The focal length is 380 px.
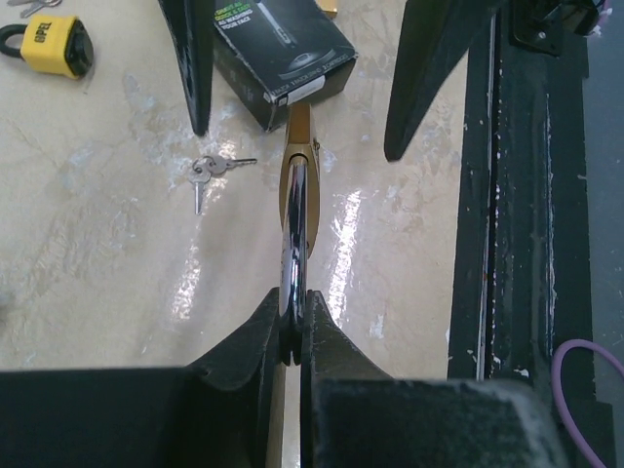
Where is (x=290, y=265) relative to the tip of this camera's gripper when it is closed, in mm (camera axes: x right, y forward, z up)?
(-1, -30, 16)

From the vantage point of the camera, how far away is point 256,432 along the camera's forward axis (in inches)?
3.17

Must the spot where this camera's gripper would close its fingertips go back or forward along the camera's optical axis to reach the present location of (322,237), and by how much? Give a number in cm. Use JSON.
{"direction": "forward", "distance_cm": 19.1}

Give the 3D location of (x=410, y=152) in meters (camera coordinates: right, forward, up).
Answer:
(0.095, 0.387, 0.086)

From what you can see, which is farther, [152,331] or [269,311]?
[152,331]

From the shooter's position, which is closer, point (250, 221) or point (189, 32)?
point (189, 32)

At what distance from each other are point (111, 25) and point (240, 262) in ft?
0.828

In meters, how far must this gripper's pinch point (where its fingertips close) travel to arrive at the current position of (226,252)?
0.182

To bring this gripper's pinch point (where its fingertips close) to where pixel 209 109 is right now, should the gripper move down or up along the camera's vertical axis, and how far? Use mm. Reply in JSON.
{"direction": "up", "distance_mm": 76}

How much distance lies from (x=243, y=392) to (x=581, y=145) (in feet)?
1.666

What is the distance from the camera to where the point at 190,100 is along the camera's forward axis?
14.7cm

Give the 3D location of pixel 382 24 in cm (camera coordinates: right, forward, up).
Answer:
(7.3, 42.6, 23.9)

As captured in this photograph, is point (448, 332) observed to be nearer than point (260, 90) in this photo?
No

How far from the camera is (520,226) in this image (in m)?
0.391

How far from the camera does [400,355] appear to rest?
32.8cm

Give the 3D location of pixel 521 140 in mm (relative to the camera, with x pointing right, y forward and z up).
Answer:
(228, 423, 108)

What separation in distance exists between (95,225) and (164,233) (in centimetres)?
5.2

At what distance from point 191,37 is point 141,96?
24.2 centimetres

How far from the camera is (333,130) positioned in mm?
373

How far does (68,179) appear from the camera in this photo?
302mm

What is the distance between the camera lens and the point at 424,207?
37.4 cm

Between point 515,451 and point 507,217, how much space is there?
1.325ft

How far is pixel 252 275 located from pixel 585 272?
1.116ft

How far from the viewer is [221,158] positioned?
335 millimetres

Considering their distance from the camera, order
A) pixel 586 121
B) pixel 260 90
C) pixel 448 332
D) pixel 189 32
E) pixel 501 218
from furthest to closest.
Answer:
pixel 586 121, pixel 501 218, pixel 448 332, pixel 260 90, pixel 189 32

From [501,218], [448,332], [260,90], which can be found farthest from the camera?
[501,218]

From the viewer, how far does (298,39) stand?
32.8cm
